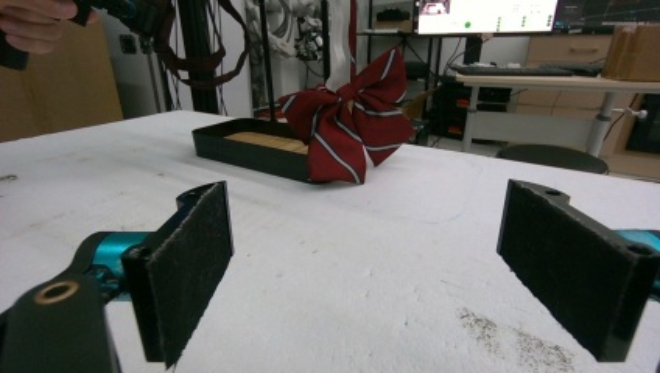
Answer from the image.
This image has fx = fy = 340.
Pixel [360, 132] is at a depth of 0.35 m.
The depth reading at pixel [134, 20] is 0.31 m.
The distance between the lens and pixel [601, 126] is 1.55 m.
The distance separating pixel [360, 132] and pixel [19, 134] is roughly 1.90 m.
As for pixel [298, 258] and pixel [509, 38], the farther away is pixel [509, 38].
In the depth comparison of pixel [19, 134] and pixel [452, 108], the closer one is pixel [19, 134].
